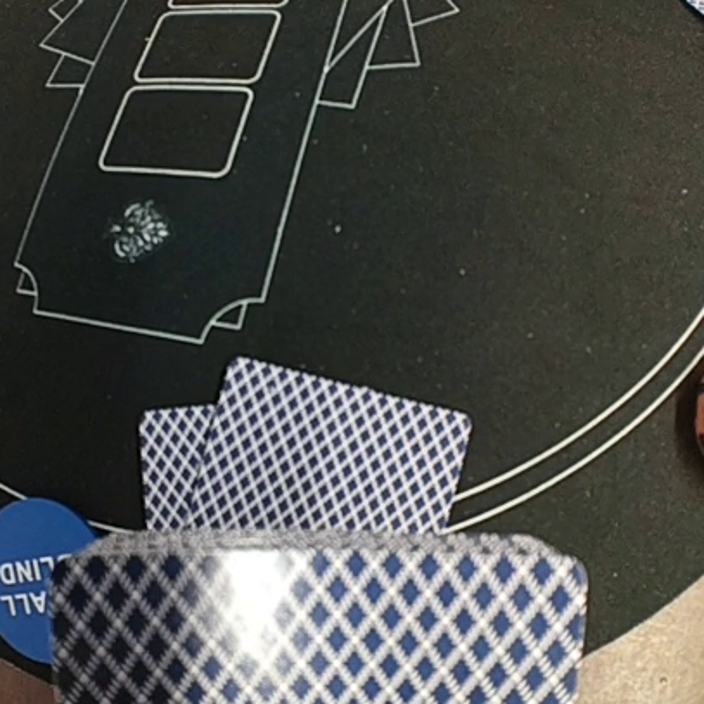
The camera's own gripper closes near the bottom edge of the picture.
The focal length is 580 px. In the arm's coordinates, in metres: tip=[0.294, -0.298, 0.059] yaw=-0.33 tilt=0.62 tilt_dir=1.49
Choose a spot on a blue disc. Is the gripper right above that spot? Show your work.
Blue disc: pixel (32, 533)
Going straight down, the gripper lands at: (317, 701)
Error right in the image ≈ -0.090 m
Error up in the image ≈ 0.024 m
Image right, in the arm's axes = (cos(yaw), sin(yaw)) = (cos(-0.33), sin(-0.33)) = (0.946, -0.324)
Image up, in the arm's axes = (-sin(yaw), cos(yaw)) = (0.324, 0.946)
Move = error right × image right + error up × image up = -0.090 × (0.946, -0.324) + 0.024 × (0.324, 0.946) = (-0.077, 0.052) m
New position = tip + move = (0.294, -0.298) + (-0.077, 0.052) = (0.217, -0.246) m
Length of the move = √((-0.077)² + 0.052²) = 0.093 m
Lined up (within 0.02 m)? 0.093 ≥ 0.02, so no
